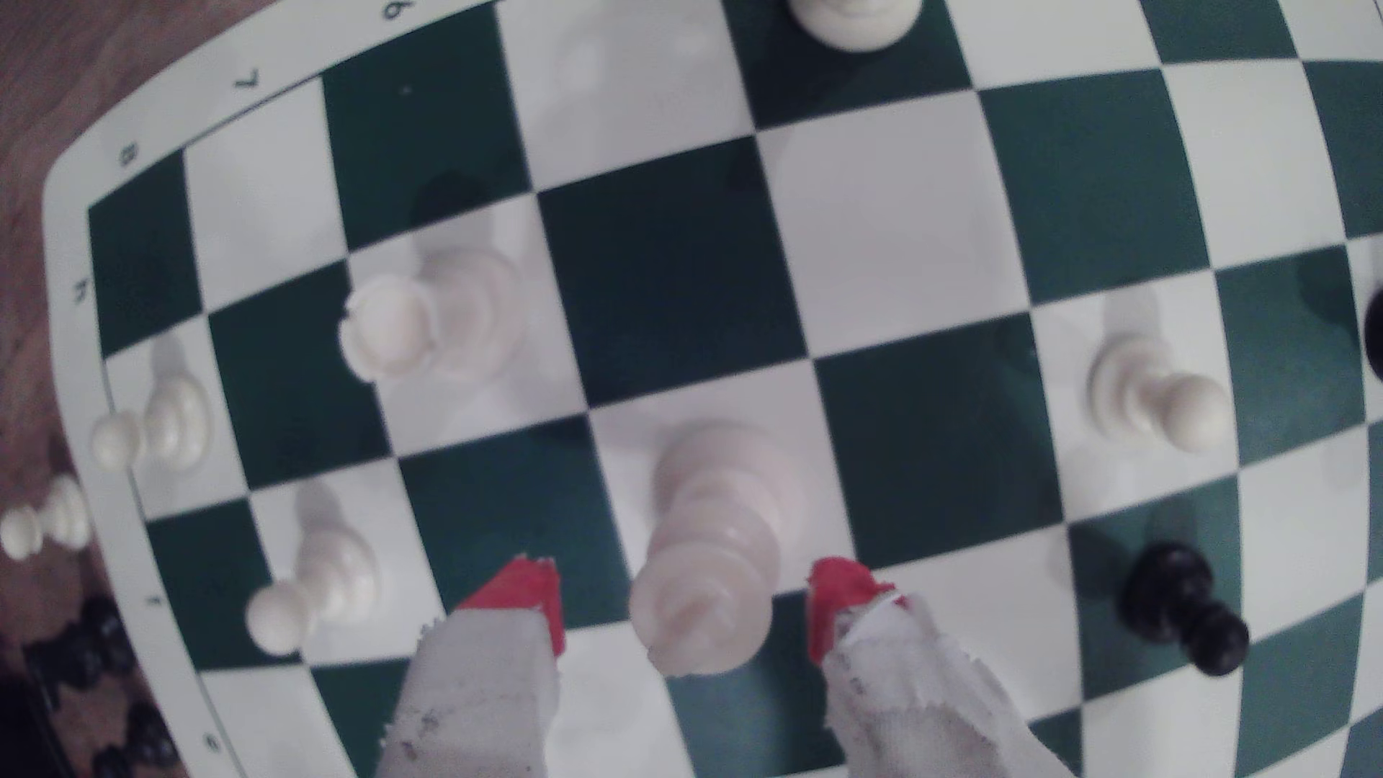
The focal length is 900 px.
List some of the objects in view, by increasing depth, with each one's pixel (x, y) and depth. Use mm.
white chess pawn: [727, 498], 116 mm
white chess pawn: [462, 318], 126 mm
white chess pawn: [1137, 394], 130 mm
black chess piece: [1166, 597], 135 mm
green white chessboard: [1050, 313], 140 mm
white chess pawn: [174, 428], 144 mm
white chess pawn: [336, 580], 144 mm
white chess pawn: [64, 516], 152 mm
black chess piece: [96, 645], 152 mm

